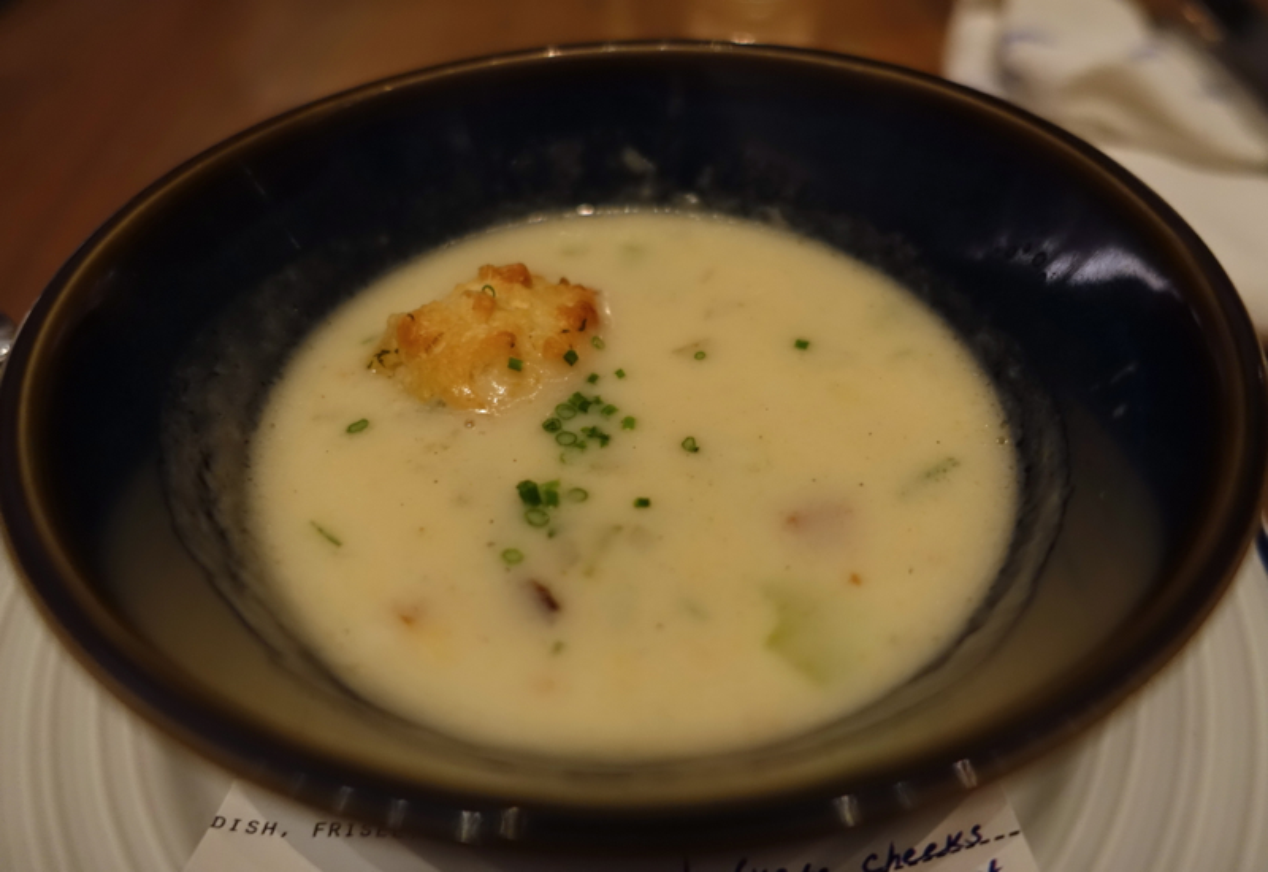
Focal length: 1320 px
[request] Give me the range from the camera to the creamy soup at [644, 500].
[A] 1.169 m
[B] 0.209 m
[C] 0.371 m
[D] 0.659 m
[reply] B
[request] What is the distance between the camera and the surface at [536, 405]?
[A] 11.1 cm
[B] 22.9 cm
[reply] B
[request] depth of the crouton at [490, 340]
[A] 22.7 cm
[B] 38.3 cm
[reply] A
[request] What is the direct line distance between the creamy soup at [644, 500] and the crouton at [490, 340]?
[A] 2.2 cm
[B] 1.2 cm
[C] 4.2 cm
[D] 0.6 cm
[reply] C
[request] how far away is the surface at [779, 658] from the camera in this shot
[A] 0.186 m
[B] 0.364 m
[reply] A
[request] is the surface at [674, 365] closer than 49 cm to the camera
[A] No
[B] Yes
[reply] B
